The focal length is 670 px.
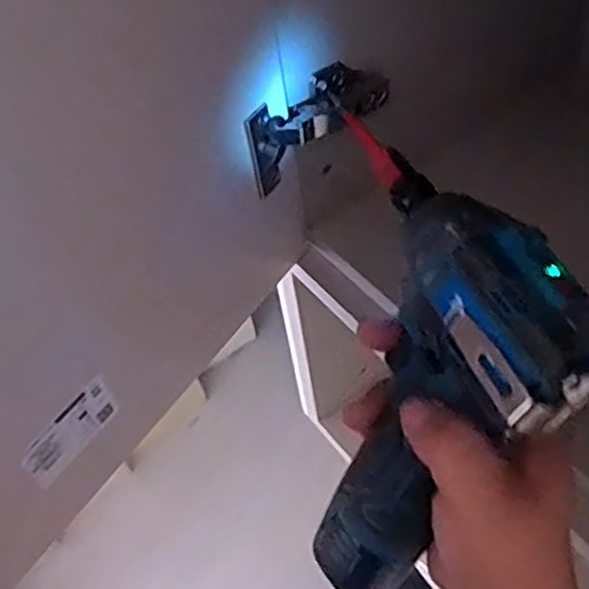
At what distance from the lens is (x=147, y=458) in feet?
7.69

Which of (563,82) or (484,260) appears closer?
(484,260)

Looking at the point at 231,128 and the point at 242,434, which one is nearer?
the point at 231,128

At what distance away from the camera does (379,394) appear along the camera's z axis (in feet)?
1.10

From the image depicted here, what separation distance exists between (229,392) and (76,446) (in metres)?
2.05

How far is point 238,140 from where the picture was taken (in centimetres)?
40.2

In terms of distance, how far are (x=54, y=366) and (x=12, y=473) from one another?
6.1 cm

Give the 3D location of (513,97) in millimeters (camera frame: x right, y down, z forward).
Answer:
(210, -189, 628)

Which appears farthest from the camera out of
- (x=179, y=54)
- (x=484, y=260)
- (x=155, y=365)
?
(x=155, y=365)

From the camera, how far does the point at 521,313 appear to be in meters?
0.25

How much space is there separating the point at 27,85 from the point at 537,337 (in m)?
0.23

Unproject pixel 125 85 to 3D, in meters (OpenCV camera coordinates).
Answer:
(-0.083, -0.103, 0.335)

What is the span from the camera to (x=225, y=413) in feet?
7.85

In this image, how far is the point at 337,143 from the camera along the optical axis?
489 mm

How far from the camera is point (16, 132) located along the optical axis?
300 millimetres

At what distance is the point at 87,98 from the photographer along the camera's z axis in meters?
0.32

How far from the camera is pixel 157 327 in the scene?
0.42 m

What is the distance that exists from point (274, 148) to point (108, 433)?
0.676 feet

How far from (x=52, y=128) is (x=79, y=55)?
3.5 cm

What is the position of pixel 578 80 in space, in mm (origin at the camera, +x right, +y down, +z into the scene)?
(256, -193, 588)

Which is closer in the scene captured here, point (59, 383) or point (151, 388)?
point (59, 383)

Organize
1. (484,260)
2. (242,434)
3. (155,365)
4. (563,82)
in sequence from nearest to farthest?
(484,260), (155,365), (563,82), (242,434)

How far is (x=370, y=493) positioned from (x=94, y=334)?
0.18 m
